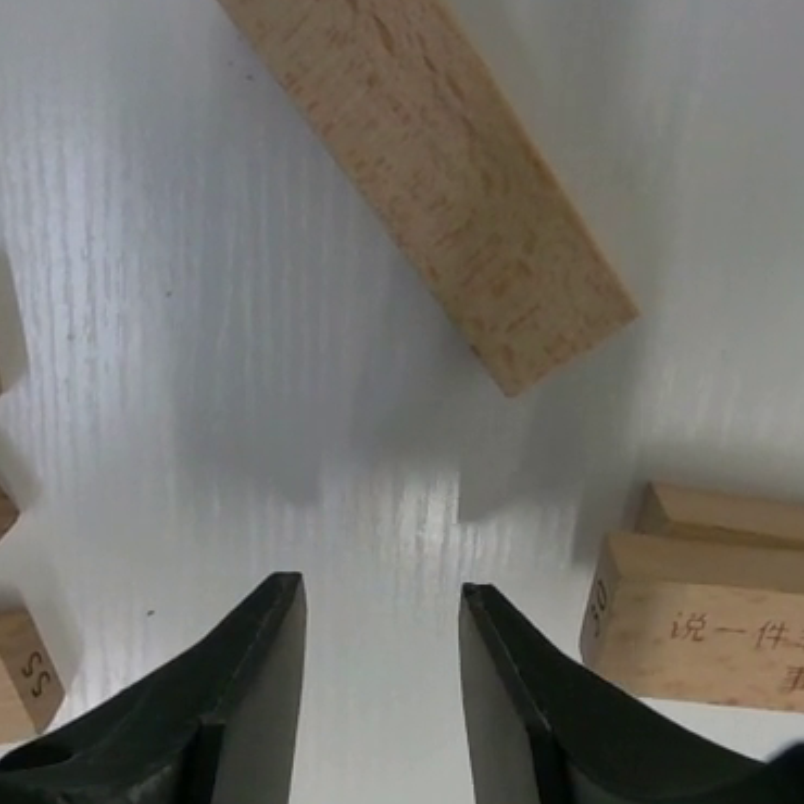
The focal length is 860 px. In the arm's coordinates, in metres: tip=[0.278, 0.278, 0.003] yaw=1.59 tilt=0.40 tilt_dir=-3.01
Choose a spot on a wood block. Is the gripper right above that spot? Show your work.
Wood block: at (353, 27)
Where the gripper would land: (379, 543)
Offset right in the image ≈ -0.002 m
Offset up in the image ≈ 0.090 m
Image right, in the arm's axes = (cos(yaw), sin(yaw)) = (cos(1.59), sin(1.59)) = (-0.019, 1.000)
Image up, in the arm's axes = (-sin(yaw), cos(yaw)) = (-1.000, -0.019)
Move = offset right × image right + offset up × image up = -0.002 × (-0.019, 1.000) + 0.090 × (-1.000, -0.019) = (-0.090, -0.004) m
Goal = tip + move = (0.278, 0.278) + (-0.090, -0.004) = (0.188, 0.274) m
Distance to move = √((-0.090)² + (-0.004)²) = 0.090 m
Lined up (within 0.02 m)? 0.090 ≥ 0.02, so no
